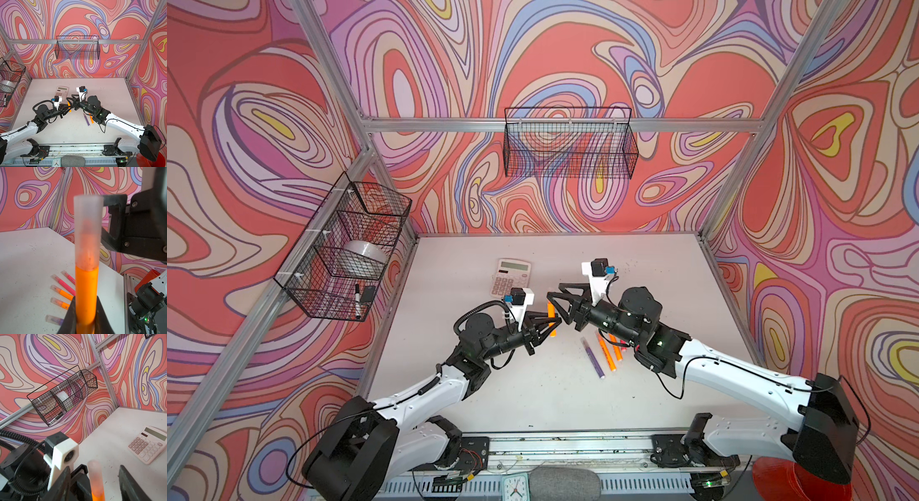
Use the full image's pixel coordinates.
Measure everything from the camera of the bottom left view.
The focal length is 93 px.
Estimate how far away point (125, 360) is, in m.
0.582
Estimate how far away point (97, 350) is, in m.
0.667
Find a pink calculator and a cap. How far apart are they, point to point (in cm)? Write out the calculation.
Pink calculator: at (149, 444), depth ≈ 40.0 cm
Cap: at (95, 477), depth ≈ 10.3 cm
Difference across the image ≈ 24.5 cm
Depth difference = 40.0 − 10.3 = 29.7 cm
Straight-line distance = √(difference across the image² + depth difference²) = √(24.5² + 29.7²) = 38.5 cm
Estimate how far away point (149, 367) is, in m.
0.504
